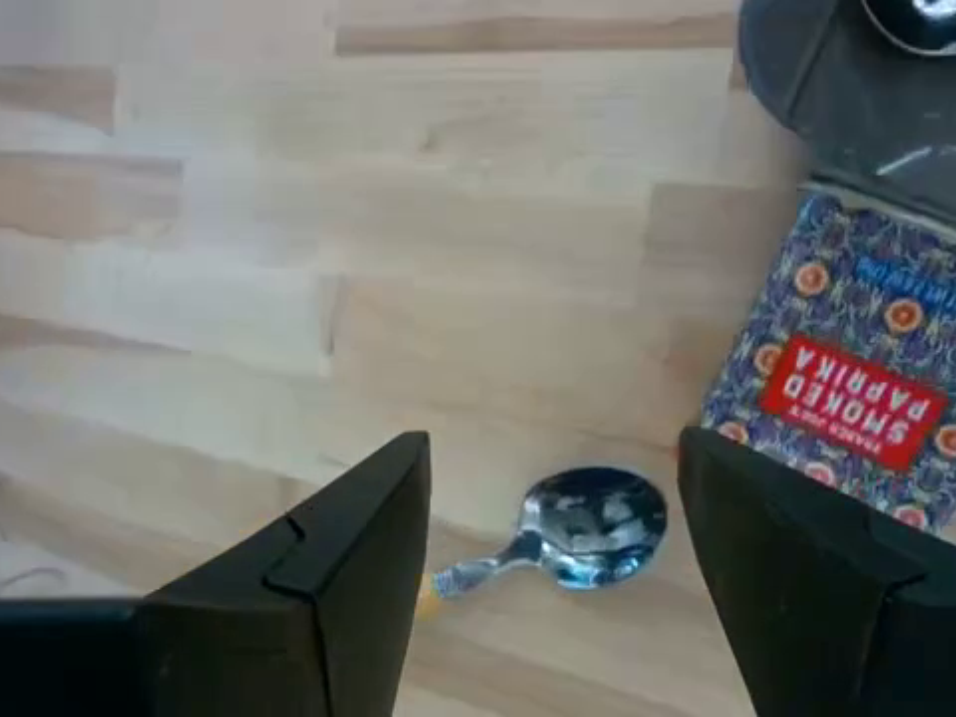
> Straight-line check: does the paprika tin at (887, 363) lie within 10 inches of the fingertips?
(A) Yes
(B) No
A
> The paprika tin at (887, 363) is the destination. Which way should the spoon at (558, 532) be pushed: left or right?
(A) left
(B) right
B
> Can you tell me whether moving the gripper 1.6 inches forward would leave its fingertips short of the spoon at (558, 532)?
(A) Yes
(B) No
A
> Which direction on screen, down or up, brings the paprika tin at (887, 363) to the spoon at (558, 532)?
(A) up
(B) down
B
